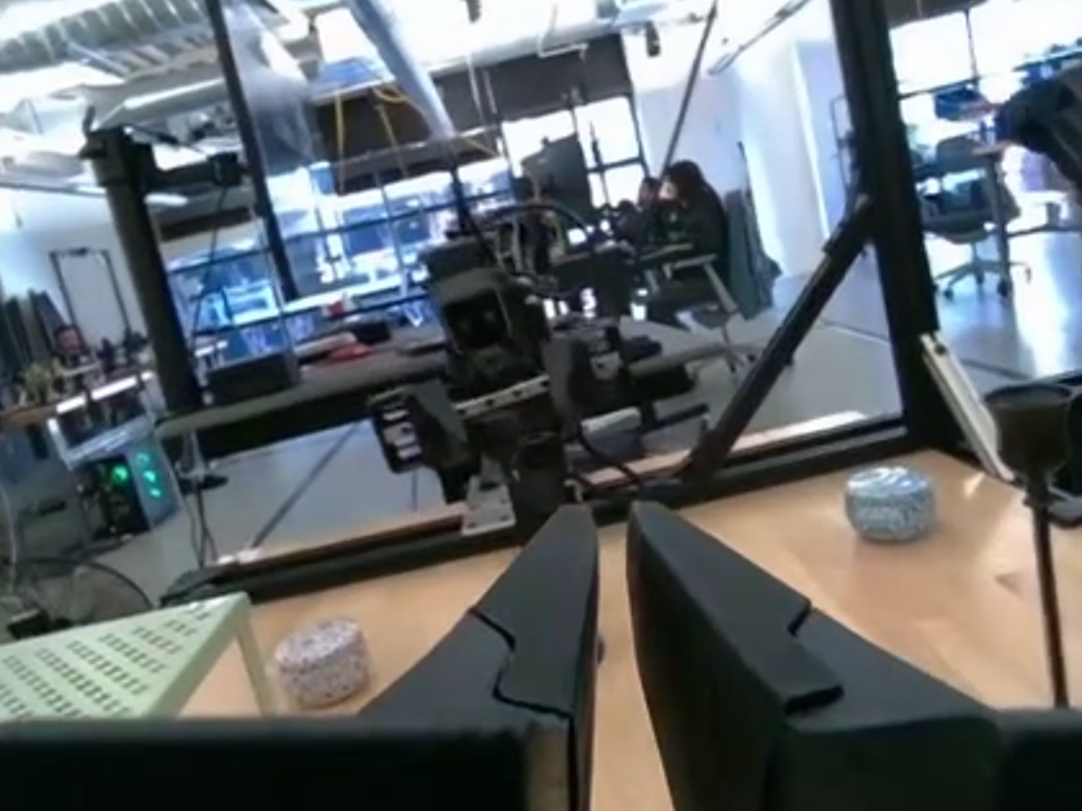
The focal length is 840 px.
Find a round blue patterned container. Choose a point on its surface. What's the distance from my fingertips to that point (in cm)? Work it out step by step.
Where the fingertips would meet: at (599, 532), depth ≈ 11.0 cm
Round blue patterned container: at (890, 493), depth ≈ 59.5 cm
Forward = object depth − fingertip depth = 59.5 − 11.0 = 48.5 cm
Right of the fingertips ≈ 25.3 cm
Down from the fingertips ≈ 5.7 cm
Straight-line distance = √(forward² + right² + down²) = √(48.5² + 25.3² + 5.7²) = 55.0 cm
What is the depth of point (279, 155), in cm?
117.0
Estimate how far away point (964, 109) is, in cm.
426.3
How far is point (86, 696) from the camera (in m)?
0.320
